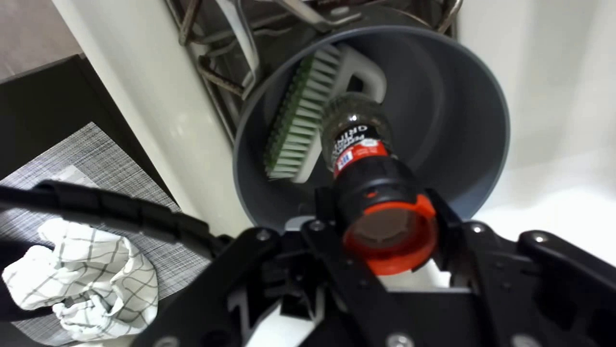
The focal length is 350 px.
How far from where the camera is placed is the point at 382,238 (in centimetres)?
15.1

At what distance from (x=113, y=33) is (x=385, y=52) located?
0.217 meters

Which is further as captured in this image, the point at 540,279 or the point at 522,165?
the point at 522,165

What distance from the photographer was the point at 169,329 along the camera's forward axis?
0.082m

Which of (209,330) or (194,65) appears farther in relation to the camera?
(194,65)

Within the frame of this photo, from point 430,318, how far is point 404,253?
6.2cm

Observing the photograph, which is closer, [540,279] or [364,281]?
[364,281]

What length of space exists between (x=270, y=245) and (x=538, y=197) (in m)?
0.405

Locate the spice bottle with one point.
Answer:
[358,137]

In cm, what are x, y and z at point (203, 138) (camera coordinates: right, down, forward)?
(-10.1, -3.5, 33.7)

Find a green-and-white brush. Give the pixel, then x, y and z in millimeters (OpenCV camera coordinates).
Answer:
[308,111], at (-1, -45, 247)

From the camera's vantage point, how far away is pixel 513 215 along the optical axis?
1.388 ft

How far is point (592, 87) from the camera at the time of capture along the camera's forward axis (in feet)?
1.116

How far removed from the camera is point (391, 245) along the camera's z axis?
0.498ft

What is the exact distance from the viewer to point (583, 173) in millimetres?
396

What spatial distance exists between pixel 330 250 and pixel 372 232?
0.046 m

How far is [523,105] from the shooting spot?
0.346 metres

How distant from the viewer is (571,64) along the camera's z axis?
0.326 metres

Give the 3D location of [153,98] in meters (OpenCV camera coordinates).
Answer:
(-0.138, -0.068, 0.312)
